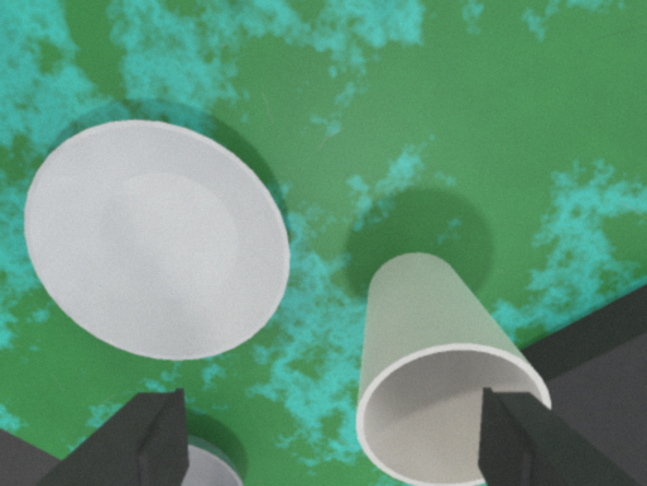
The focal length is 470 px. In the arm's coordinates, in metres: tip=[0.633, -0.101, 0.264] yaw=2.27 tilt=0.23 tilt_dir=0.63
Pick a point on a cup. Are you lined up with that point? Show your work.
Cup: pixel (434, 389)
Going straight down, the gripper lands at: (334, 151)
Offset right in the picture ~ 0.057 m
Offset up in the picture ~ -0.125 m
Picture right, in the arm's axes = (cos(yaw), sin(yaw)) = (cos(2.27), sin(2.27)) = (-0.644, 0.765)
Picture up, in the arm's axes = (-sin(yaw), cos(yaw)) = (-0.765, -0.644)
Move = offset right * picture right + offset up * picture up = 0.057 * (-0.644, 0.765) + (-0.125) * (-0.765, -0.644) = (0.059, 0.124) m
Target = tip + move = (0.633, -0.101) + (0.059, 0.124) = (0.692, 0.023) m
Length of the move = sqrt(0.059**2 + 0.124**2) = 0.137 m
Lined up (within 0.02 m)? 0.137 >= 0.02, so no
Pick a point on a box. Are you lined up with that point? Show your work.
Box: pixel (602, 379)
Going straight down, the gripper lands at: (334, 151)
Offset right in the picture ~ 0.163 m
Offset up in the picture ~ -0.131 m
Picture right, in the arm's axes = (cos(yaw), sin(yaw)) = (cos(2.27), sin(2.27)) = (-0.644, 0.765)
Picture up, in the arm's axes = (-sin(yaw), cos(yaw)) = (-0.765, -0.644)
Move = offset right * picture right + offset up * picture up = 0.163 * (-0.644, 0.765) + (-0.131) * (-0.765, -0.644) = (-0.005, 0.209) m
Target = tip + move = (0.633, -0.101) + (-0.005, 0.209) = (0.628, 0.108) m
Length of the move = sqrt((-0.005)**2 + 0.209**2) = 0.209 m
Lined up (within 0.02 m)? 0.209 >= 0.02, so no
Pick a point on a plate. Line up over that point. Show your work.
Plate: pixel (157, 239)
Going straight down, the gripper lands at: (334, 151)
Offset right in the picture ~ -0.109 m
Offset up in the picture ~ -0.053 m
Picture right, in the arm's axes = (cos(yaw), sin(yaw)) = (cos(2.27), sin(2.27)) = (-0.644, 0.765)
Picture up, in the arm's axes = (-sin(yaw), cos(yaw)) = (-0.765, -0.644)
Move = offset right * picture right + offset up * picture up = -0.109 * (-0.644, 0.765) + (-0.053) * (-0.765, -0.644) = (0.111, -0.049) m
Target = tip + move = (0.633, -0.101) + (0.111, -0.049) = (0.744, -0.150) m
Length of the move = sqrt(0.111**2 + (-0.049)**2) = 0.121 m
Lined up already (within 0.02 m)? 0.121 >= 0.02, so no
